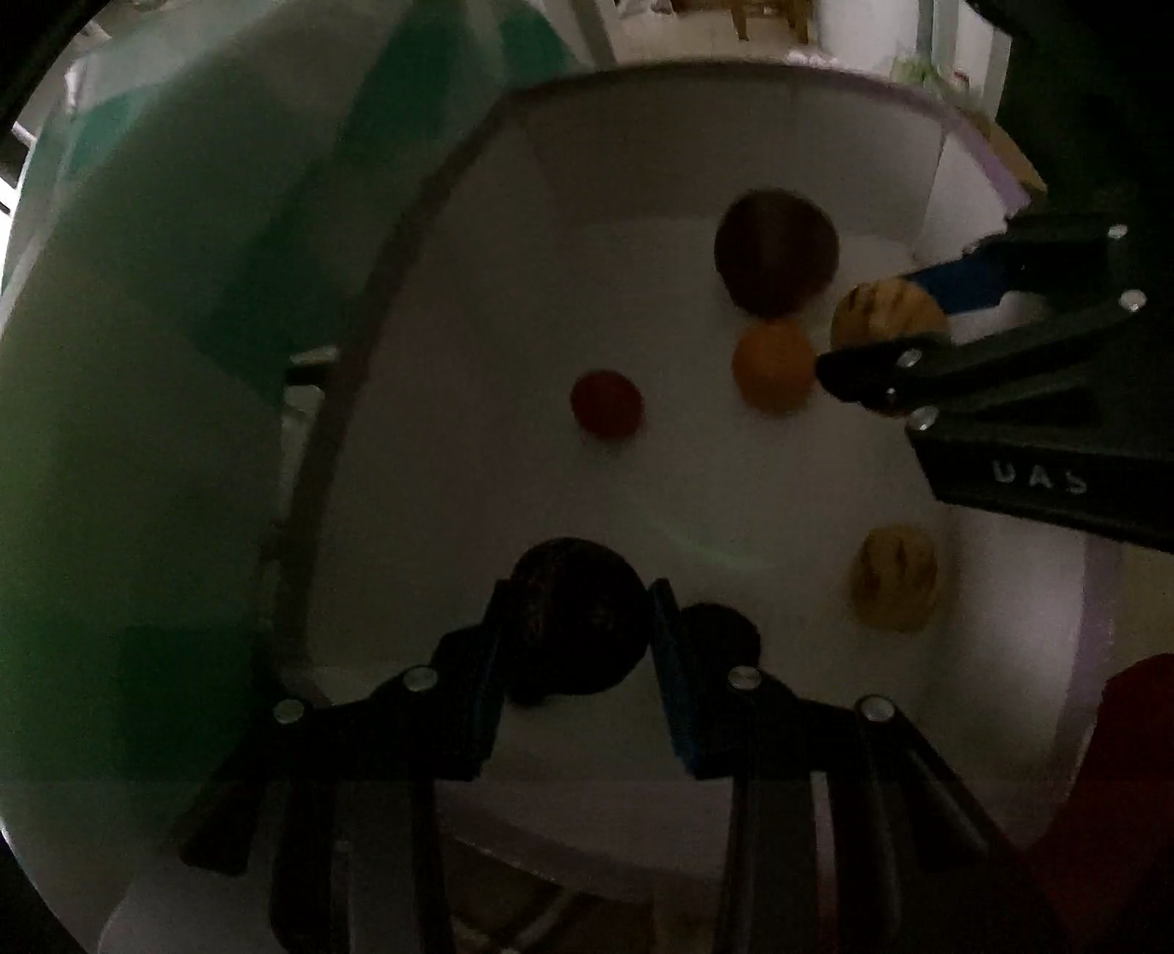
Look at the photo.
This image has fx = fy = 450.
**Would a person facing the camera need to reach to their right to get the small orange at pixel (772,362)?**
No

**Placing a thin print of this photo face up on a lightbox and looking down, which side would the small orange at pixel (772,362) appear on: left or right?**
Right

